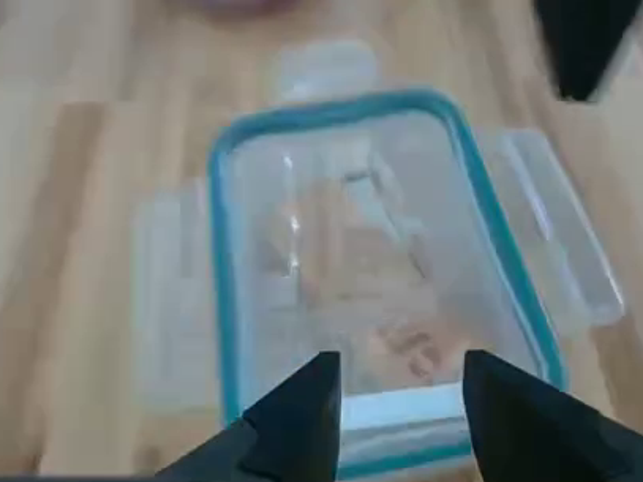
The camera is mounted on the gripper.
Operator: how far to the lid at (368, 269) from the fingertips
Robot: The Euclidean distance from the gripper fingertips to the lid at (368, 269) is 16.9 centimetres.
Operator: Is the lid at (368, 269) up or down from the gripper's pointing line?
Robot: To aim directly at the lid at (368, 269), the end effector must shift, in its own frame, down.
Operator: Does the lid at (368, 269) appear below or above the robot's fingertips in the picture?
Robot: In the picture, the lid at (368, 269) is above the robot's fingertips.
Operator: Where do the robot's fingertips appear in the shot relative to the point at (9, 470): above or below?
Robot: The robot's fingertips appear above the point at (9, 470) in the shot.
